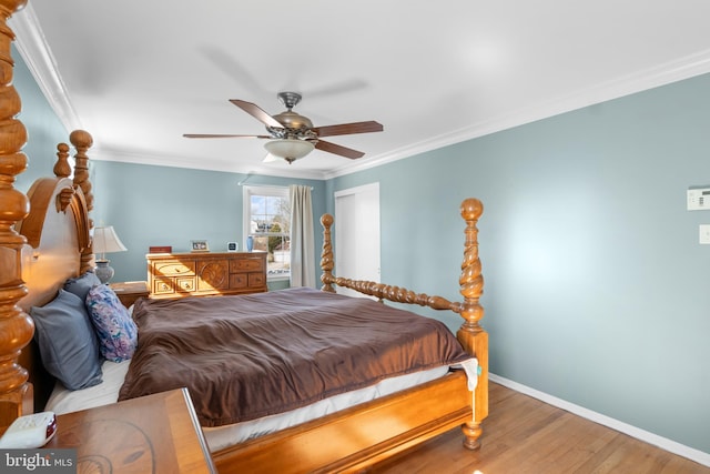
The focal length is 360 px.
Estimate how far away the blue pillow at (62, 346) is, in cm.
141.6
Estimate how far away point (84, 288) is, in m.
1.938
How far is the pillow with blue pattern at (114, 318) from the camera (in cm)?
170.8
